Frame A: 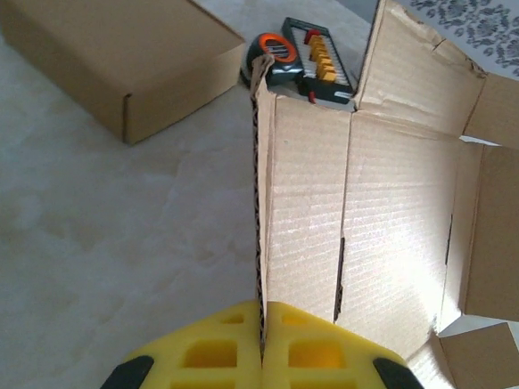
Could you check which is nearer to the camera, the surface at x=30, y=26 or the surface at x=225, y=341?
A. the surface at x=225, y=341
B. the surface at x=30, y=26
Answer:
A
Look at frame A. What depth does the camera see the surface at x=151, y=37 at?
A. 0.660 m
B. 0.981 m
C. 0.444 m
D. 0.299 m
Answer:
D
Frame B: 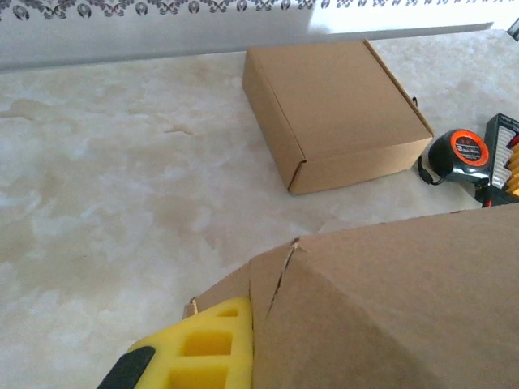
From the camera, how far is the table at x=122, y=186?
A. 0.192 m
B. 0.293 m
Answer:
B
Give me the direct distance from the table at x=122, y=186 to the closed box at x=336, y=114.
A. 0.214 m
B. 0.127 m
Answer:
A
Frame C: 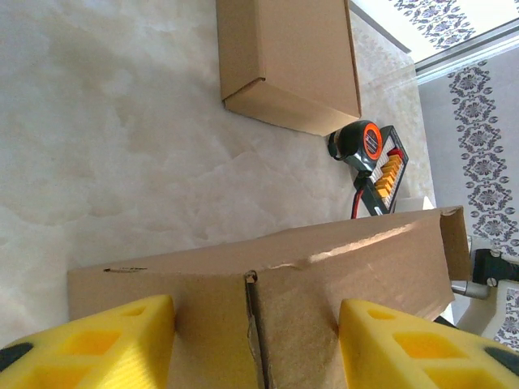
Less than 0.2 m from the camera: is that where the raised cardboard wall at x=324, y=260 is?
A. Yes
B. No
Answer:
A
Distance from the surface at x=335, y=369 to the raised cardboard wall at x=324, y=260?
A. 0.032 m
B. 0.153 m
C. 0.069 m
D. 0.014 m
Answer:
A
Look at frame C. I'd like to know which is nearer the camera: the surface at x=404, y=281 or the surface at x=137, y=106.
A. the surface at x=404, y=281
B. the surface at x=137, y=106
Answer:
A
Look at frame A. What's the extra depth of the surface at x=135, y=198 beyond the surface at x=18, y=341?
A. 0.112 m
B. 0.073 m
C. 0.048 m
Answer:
B
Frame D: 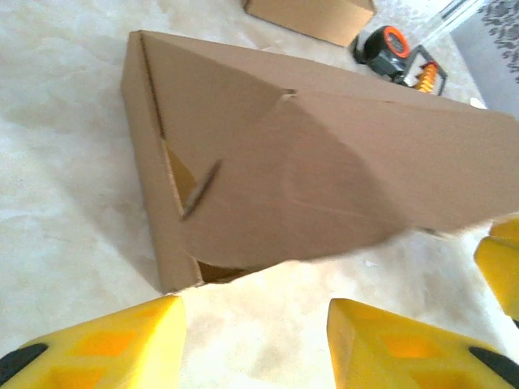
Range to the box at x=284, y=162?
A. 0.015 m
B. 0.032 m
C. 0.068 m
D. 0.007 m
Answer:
C
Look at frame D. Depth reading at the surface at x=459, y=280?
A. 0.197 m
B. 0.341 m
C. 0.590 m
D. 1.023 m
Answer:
B
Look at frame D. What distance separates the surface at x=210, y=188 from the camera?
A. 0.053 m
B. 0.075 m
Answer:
B
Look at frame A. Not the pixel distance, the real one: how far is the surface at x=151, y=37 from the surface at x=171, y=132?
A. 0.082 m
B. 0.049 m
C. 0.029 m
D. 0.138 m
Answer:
A
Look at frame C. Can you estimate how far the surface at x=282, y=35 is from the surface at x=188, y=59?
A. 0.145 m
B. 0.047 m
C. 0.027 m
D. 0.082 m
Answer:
D
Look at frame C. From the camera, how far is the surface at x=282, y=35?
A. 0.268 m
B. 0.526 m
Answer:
A
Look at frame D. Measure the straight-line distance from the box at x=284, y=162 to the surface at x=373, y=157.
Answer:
0.019 m
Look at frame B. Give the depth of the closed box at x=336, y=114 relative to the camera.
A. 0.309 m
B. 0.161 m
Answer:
A
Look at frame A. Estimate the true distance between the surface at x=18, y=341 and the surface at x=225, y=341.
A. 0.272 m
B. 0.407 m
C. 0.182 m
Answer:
C
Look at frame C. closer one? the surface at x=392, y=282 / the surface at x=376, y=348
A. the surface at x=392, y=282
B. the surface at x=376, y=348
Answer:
B
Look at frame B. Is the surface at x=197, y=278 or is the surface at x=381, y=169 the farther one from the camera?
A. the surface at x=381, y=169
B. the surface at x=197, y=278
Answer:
A
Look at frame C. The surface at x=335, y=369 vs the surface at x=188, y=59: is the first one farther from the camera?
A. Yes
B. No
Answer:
B
